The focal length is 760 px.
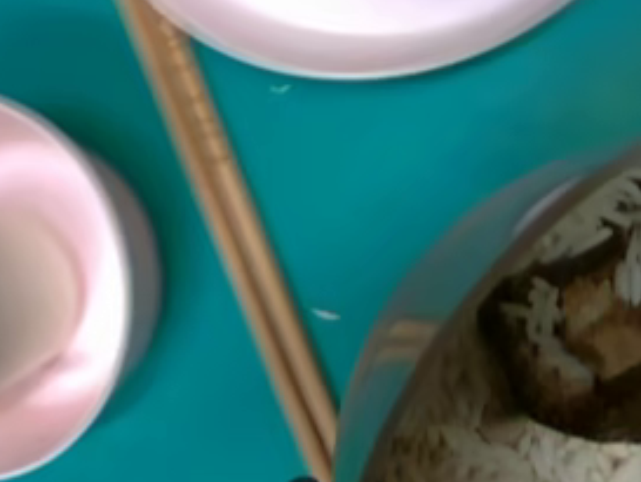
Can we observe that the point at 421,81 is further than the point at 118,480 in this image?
No

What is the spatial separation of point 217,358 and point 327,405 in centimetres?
4.2

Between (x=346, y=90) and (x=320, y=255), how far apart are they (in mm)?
54

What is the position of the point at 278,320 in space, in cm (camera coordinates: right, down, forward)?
(-1.4, 2.7, 25.5)

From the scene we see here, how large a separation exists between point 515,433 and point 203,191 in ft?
0.527

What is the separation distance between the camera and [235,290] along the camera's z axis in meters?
0.258

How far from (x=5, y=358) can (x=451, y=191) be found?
0.145m

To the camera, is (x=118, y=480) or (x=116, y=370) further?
(x=118, y=480)

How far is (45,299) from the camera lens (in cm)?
24.9

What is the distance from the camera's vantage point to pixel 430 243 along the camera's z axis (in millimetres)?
244

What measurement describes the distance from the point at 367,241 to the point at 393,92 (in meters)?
0.048

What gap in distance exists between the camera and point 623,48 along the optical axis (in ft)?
0.746

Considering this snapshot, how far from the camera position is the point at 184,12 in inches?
9.29

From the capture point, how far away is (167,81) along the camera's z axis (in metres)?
0.256

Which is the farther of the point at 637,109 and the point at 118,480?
the point at 118,480

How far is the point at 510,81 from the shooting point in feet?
0.772

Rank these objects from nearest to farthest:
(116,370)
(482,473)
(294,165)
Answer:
1. (482,473)
2. (116,370)
3. (294,165)

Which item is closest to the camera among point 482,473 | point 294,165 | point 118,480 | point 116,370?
point 482,473

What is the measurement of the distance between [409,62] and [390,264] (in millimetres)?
65

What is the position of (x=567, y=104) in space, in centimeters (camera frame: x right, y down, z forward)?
(7.6, -4.2, 23.2)

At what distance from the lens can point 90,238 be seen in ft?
0.871

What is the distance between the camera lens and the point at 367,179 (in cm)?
24.8

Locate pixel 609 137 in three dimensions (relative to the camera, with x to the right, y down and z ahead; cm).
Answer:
(8.8, -3.1, 23.0)
